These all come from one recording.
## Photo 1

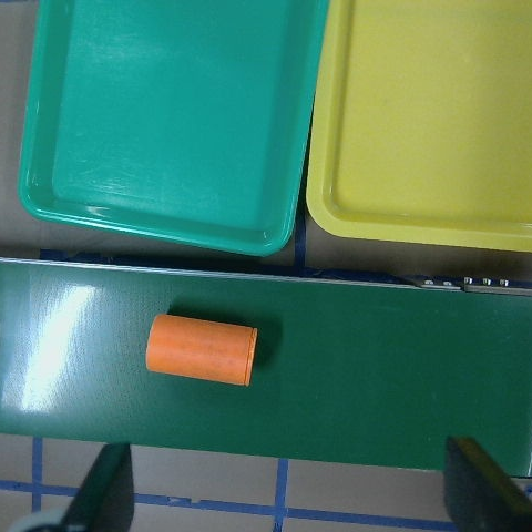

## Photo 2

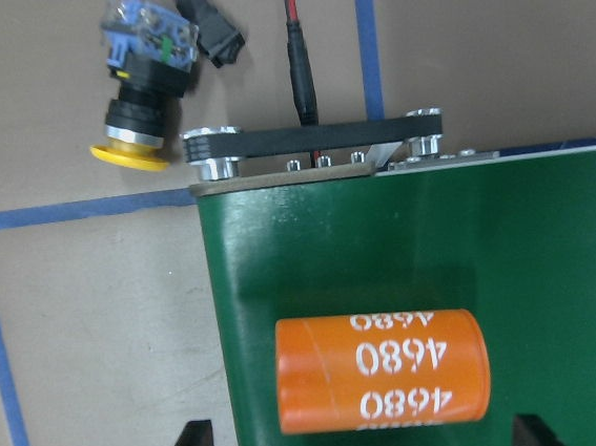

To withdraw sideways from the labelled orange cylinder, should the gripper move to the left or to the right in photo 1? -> right
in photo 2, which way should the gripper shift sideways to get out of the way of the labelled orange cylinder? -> left
